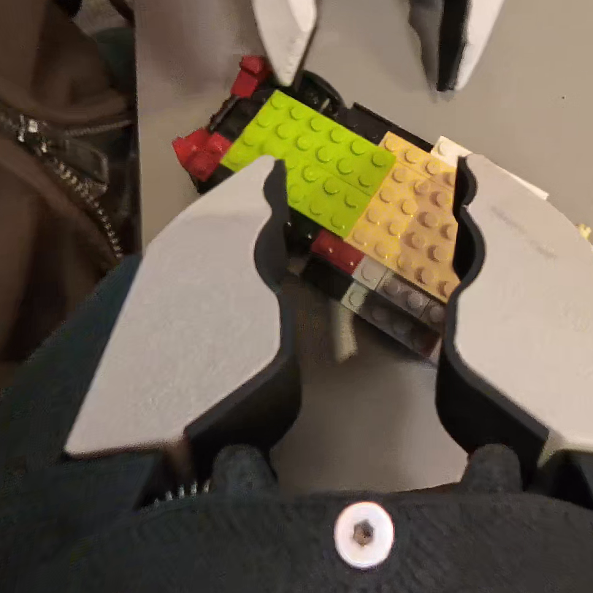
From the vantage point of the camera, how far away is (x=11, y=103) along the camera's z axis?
16.2 cm

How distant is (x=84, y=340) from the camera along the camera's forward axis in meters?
0.09

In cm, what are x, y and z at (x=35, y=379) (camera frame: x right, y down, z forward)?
(-3.5, 1.0, 8.1)

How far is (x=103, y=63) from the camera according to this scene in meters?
0.21

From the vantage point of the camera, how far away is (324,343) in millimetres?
172

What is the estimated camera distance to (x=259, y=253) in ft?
0.32

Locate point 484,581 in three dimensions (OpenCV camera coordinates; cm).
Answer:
(1.9, 2.6, 5.1)

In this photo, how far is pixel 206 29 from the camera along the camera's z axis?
0.20m

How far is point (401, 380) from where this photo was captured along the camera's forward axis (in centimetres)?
16.6

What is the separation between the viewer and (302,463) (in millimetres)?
168

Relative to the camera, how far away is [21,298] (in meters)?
0.17

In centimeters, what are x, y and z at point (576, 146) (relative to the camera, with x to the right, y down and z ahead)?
(10.8, -5.8, 16.7)
